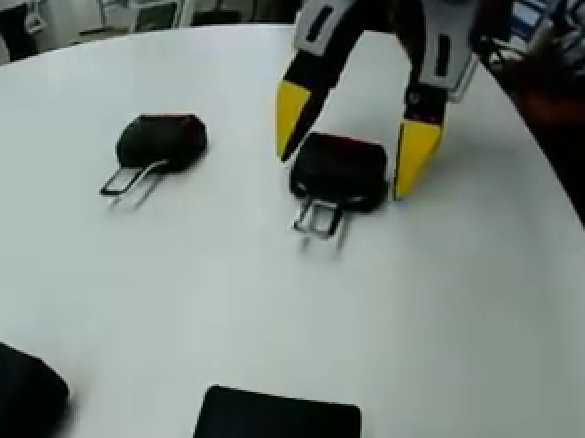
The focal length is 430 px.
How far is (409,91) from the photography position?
226mm

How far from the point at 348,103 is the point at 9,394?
0.31 m

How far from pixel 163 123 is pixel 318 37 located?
0.11 m

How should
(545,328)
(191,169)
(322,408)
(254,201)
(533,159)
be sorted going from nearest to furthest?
(322,408), (545,328), (254,201), (191,169), (533,159)

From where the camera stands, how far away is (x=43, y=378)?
126mm

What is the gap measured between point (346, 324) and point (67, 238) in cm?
15.3

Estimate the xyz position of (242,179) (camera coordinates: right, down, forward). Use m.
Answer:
(-0.028, -0.023, 0.245)

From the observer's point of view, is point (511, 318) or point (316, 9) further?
point (316, 9)

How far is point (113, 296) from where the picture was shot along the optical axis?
0.580 feet

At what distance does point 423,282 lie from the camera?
189 millimetres

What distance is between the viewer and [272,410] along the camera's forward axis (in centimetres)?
10.7

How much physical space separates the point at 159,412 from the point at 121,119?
256 millimetres

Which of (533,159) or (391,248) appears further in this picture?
(533,159)

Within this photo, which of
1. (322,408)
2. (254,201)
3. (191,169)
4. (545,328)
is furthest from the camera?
(191,169)

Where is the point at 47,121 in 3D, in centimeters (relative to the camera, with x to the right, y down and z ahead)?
(-21.2, -10.3, 33.5)

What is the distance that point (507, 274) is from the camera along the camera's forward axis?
0.20m

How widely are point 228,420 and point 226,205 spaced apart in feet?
0.45

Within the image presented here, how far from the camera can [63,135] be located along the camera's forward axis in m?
0.31

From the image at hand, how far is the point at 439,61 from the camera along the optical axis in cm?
21.7

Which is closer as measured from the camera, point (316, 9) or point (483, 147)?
point (316, 9)

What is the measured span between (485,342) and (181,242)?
0.485ft

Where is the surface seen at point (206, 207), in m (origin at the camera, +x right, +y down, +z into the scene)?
(-0.045, -0.007, 0.225)

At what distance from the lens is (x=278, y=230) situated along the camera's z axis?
0.695 feet
